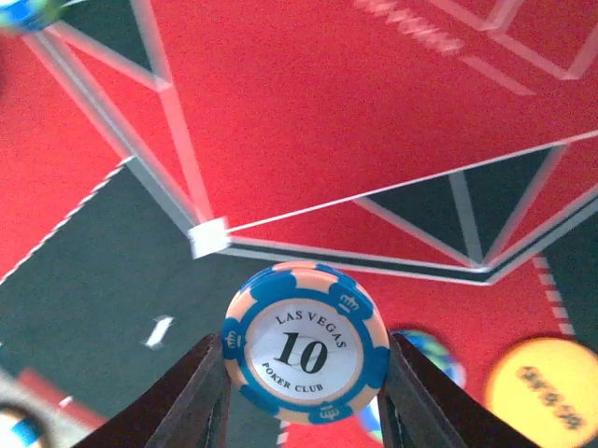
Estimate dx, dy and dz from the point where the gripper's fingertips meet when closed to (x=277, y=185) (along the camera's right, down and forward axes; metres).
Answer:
(-0.010, -0.050, 0.050)

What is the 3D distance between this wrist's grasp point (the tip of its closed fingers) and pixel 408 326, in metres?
0.071

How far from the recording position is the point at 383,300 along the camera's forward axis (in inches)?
5.87

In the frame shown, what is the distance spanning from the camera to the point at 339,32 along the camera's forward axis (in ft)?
0.456

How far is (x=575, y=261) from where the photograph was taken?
147 millimetres

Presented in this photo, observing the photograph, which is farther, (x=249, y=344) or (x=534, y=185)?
(x=534, y=185)

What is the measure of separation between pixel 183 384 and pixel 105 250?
0.103m

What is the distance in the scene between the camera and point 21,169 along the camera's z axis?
5.73 inches

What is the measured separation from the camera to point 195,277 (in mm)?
149

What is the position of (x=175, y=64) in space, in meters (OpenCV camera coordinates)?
(-0.047, -0.062, 0.141)

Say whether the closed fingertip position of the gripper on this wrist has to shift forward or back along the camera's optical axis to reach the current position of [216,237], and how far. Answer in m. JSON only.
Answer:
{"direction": "forward", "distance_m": 0.052}

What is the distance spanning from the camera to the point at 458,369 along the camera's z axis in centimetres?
15.0

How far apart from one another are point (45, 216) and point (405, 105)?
151 mm

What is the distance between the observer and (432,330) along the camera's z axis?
150 mm

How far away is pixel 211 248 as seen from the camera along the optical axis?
0.485ft

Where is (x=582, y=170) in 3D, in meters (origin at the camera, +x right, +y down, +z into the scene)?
(0.113, -0.021, 0.143)

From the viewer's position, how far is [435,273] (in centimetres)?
14.8

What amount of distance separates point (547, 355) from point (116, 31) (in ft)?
0.705

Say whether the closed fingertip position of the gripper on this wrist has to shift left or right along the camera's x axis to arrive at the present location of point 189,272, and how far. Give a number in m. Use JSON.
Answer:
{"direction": "left", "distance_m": 0.046}

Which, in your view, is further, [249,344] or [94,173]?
[94,173]

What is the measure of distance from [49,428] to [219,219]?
121 millimetres

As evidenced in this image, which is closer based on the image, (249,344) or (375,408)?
(249,344)

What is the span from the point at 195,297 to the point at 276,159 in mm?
65

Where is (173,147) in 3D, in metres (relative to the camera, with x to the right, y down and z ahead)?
(-0.049, -0.030, 0.144)

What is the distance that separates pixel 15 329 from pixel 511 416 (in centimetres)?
21.1
